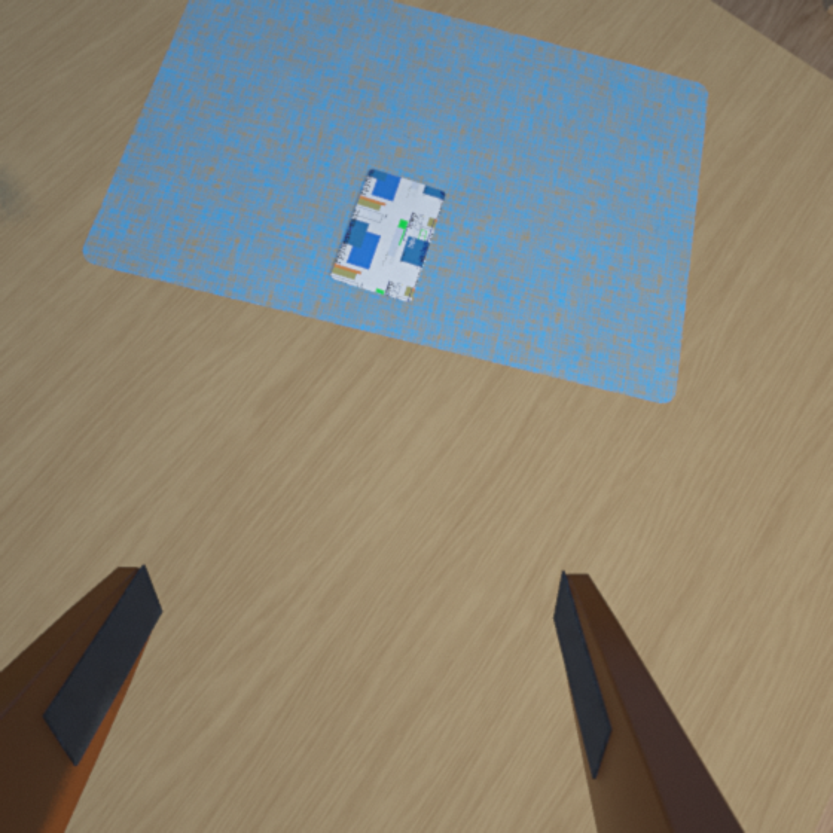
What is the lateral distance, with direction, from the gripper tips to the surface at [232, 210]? Left: 11.4 cm.
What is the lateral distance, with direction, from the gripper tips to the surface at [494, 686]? Right: 5.3 cm.
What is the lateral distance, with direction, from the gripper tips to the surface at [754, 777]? Right: 19.8 cm.
